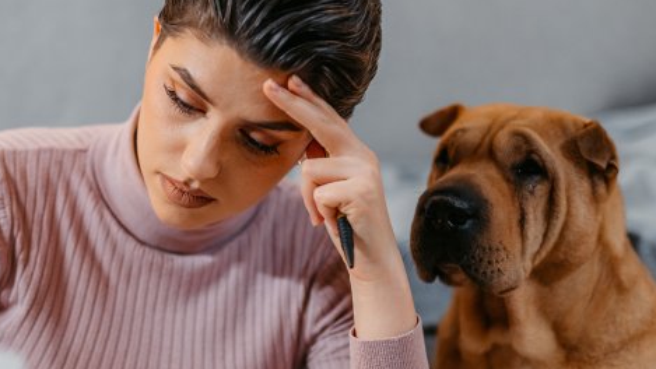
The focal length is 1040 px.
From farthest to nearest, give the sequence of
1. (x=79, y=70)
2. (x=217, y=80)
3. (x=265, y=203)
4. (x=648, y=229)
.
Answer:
(x=79, y=70), (x=648, y=229), (x=265, y=203), (x=217, y=80)

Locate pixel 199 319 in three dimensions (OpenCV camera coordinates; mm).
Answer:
(-119, 125, 952)

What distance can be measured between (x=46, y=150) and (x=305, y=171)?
0.26 meters

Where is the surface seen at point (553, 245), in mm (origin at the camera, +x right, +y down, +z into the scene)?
(227, 62, 1080)

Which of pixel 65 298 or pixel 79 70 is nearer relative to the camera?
pixel 65 298

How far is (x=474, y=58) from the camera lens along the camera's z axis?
6.43 feet

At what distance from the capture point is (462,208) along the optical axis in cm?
99

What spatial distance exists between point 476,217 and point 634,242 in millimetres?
508

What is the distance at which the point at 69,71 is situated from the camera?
1.73 metres

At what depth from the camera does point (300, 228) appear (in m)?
1.01

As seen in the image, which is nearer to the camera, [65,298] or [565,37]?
[65,298]

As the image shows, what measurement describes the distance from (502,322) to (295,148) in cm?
38

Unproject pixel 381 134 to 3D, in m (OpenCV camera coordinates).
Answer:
(0.09, -0.09, 1.84)

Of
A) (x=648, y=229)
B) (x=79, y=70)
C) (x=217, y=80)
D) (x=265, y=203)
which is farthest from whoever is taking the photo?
(x=79, y=70)

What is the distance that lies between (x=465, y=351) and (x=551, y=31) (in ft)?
3.44

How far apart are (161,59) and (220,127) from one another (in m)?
0.08

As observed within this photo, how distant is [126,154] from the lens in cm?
92

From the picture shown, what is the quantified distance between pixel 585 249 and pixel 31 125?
3.29 feet

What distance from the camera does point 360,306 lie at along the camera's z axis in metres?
0.84

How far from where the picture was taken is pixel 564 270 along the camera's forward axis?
3.60ft

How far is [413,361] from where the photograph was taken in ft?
2.78

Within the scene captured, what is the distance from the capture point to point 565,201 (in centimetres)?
107

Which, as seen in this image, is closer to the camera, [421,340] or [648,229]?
[421,340]
